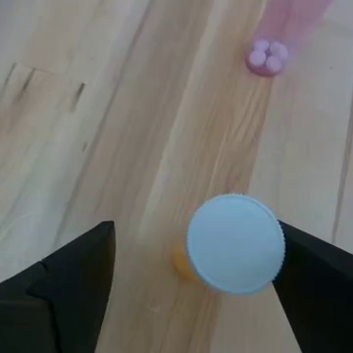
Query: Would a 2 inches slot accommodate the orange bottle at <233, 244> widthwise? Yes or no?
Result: Yes.
